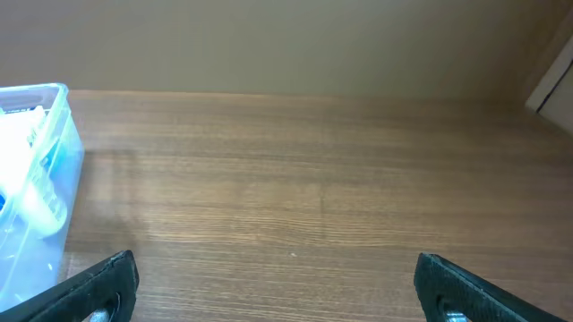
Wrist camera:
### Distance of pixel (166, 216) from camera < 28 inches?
yes

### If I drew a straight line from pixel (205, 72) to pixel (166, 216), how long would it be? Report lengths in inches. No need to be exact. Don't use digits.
fourteen inches

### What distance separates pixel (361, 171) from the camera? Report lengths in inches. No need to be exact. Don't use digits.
sixteen inches

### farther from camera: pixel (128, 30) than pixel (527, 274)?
yes

